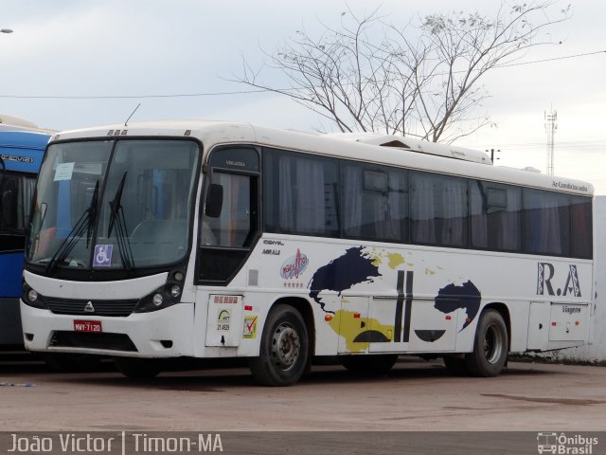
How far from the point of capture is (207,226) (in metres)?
14.8

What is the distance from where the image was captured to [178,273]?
1449cm

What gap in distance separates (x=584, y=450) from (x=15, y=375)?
9.34 metres

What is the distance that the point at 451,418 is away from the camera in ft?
41.2

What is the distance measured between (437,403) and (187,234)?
3.31 m

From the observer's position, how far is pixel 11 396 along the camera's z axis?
43.6 feet

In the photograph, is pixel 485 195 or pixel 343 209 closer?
pixel 343 209

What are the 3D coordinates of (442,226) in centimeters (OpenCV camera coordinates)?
(200, -2, 1895)

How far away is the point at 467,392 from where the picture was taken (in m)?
16.6

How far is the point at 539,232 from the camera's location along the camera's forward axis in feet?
69.3

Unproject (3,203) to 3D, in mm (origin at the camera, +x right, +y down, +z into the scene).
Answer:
(-3865, -311, 17078)

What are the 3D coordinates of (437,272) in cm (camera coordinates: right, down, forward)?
(191, 64, 1870)

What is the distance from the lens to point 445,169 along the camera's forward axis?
1919cm

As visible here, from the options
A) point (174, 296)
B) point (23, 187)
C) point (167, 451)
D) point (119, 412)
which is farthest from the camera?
point (23, 187)

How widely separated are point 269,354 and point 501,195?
6.18 meters

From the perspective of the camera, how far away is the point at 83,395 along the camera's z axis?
13.7m

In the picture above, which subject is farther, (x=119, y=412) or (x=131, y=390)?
(x=131, y=390)

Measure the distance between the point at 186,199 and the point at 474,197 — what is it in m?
6.35

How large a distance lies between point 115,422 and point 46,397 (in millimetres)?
2588

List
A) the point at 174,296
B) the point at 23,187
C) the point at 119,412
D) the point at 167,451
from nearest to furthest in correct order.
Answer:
1. the point at 167,451
2. the point at 119,412
3. the point at 174,296
4. the point at 23,187

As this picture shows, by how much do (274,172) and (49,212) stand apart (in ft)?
8.85

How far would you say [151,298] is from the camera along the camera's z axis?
14.6 metres

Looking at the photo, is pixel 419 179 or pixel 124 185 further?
pixel 419 179
